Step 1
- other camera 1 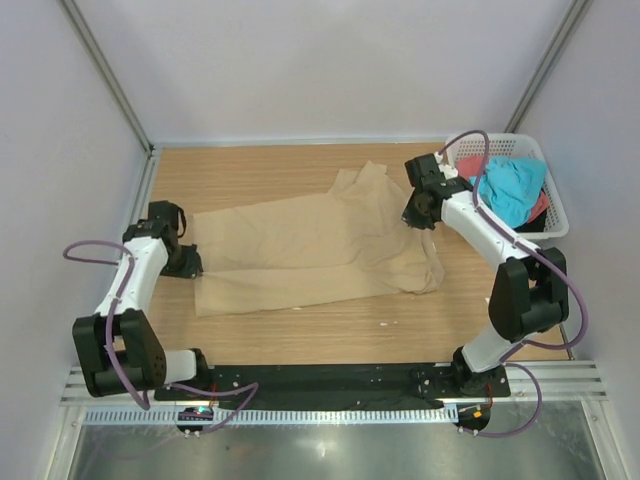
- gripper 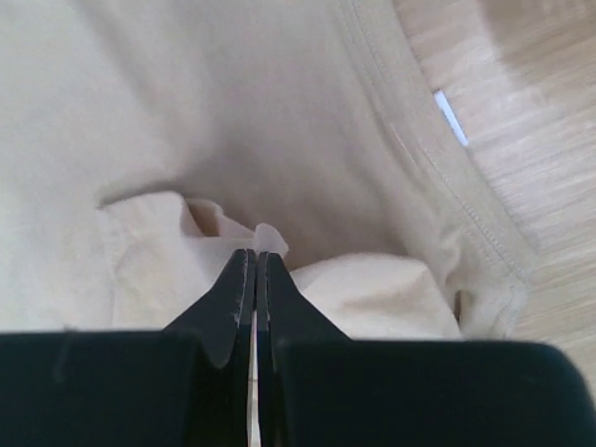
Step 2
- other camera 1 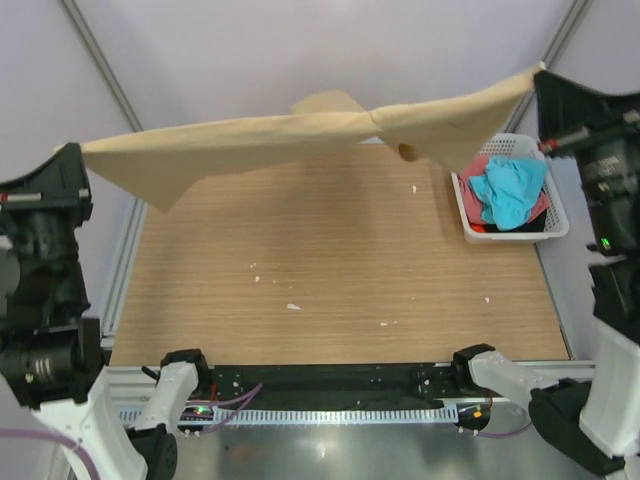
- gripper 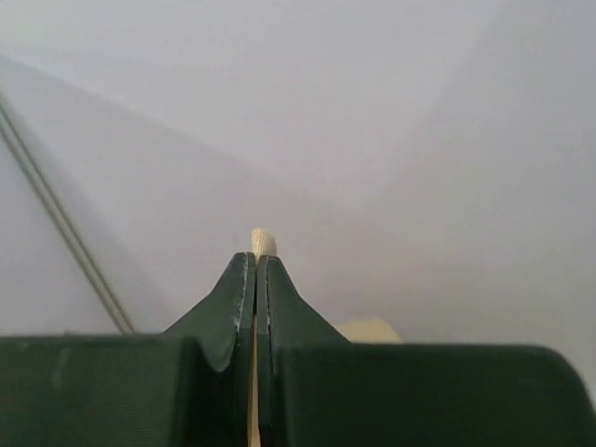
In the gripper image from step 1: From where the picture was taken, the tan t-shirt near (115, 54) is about 0.24 m away.
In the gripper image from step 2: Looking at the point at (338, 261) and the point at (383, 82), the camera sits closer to the point at (383, 82).
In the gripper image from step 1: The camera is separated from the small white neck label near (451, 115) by 0.24 m.
